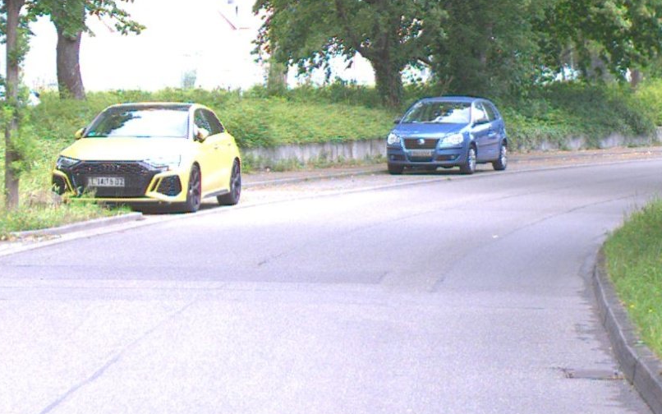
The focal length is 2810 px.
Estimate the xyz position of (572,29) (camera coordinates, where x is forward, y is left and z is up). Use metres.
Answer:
(75.79, -6.51, 4.76)

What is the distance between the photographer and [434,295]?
74.5ft

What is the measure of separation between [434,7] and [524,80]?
485 cm

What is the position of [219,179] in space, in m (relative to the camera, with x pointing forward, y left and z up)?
(36.43, 1.44, 0.36)

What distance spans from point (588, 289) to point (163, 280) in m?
3.58

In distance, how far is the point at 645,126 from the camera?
72.6 m

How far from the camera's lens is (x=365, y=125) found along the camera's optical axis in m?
57.0

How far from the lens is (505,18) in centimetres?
6536

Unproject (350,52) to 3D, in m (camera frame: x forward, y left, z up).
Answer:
(73.05, -0.50, 3.99)

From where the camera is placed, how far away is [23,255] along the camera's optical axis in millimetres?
26560

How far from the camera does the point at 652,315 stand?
18.7 meters

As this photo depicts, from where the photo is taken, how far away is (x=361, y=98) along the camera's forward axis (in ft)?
225

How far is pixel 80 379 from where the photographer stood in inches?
620

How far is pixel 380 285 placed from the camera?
2368 cm
